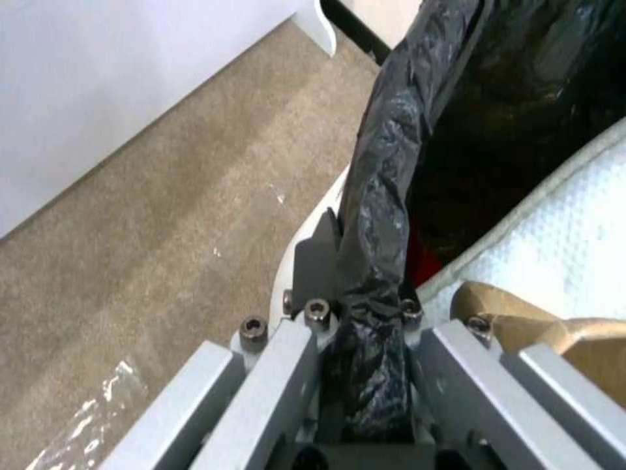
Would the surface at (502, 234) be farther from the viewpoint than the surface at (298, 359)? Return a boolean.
True
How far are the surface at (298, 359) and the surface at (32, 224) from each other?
53 cm
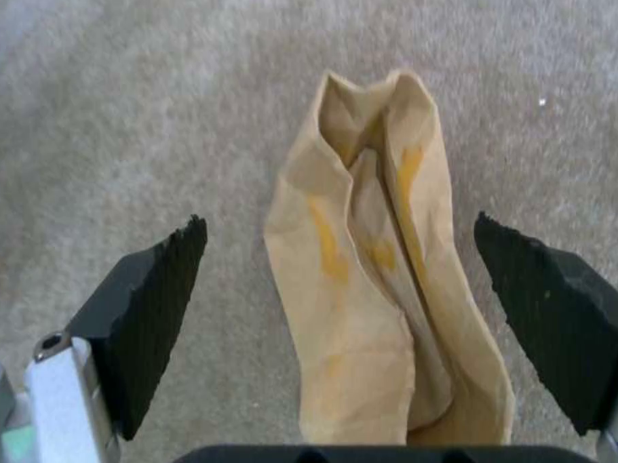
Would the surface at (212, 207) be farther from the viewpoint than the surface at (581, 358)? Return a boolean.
True
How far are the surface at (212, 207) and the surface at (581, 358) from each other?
23 cm
